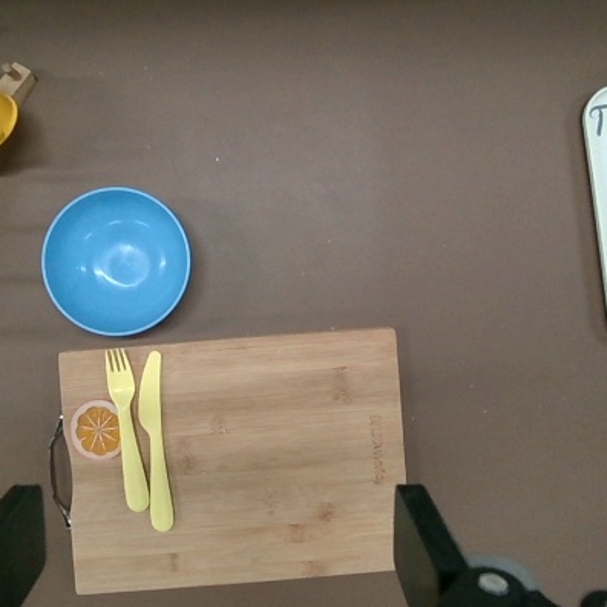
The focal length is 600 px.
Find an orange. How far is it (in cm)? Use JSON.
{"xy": [94, 420], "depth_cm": 57.5}
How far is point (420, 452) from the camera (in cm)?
59.4
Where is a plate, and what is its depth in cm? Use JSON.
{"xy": [115, 250], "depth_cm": 58.2}
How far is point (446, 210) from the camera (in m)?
0.598
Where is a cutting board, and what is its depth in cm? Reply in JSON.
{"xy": [285, 423], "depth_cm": 57.9}
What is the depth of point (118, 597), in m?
0.589
